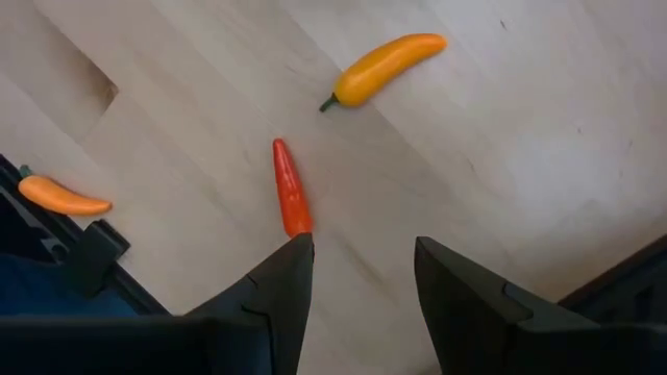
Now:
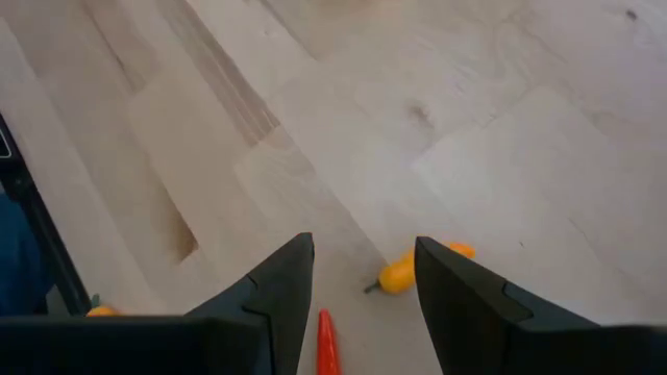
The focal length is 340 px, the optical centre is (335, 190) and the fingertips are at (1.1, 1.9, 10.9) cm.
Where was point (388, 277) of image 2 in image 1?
[343, 87]
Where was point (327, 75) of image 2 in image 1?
out of view
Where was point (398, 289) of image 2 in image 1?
[357, 98]
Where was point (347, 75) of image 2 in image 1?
out of view
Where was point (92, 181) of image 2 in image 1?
out of view
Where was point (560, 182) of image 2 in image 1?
out of view
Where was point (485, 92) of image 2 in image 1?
out of view
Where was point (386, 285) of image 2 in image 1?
[342, 97]
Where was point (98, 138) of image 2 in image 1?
out of view
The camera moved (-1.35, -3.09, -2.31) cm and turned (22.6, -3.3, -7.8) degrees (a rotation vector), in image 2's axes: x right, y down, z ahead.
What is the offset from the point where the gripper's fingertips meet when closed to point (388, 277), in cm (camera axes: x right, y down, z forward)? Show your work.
In image 1: (343, 87)
Lens distortion: small
Without the rotation = (343, 87) rotated by (-22.6, 3.3, 7.8) degrees = (367, 227)
Parallax in y = 227 − 277 = -50 px
Pixels from centre = 227 − 190 = 37 px
Depth = (focal length × move down − pixels from centre × move ahead) / parallax = (340 × (-3.09) − 37 × (-2.31)) / (-50) = (-1050.6 − (-85.47)) / (-50) = -965.13 / (-50) = 19.3 cm
Right of the camera = (x − centre x) × depth / focal length = (388 − 335) × 19.3 / 340 = 3.0 cm
Down from the camera = (y − centre y) × depth / focal length = (277 − 190) × 19.3 / 340 = 4.9 cm
From the fingertips = (right, down, depth) − fingertips = (3.0, 4.9, 19.3) − (1.1, 1.9, 10.9) = (1.9, 3.0, 8.4) cm
Would the fingertips close on that exact spot? no
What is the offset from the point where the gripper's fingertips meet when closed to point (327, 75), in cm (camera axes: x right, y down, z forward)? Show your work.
In image 1: out of view, so can't triangulate
Depth ≈ 22.7 cm
Right of the camera = (x − centre x) × depth / focal length = (327 − 335) × 22.7 / 340 = -0.5 cm
Down from the camera = (y − centre y) × depth / focal length = (75 − 190) × 22.7 / 340 = -7.7 cm
From the fingertips = (right, down, depth) − fingertips = (-0.5, -7.7, 22.7) − (1.1, 1.9, 10.9) = (-1.6, -9.6, 11.8) cm
Would the fingertips close on that exact spot? no
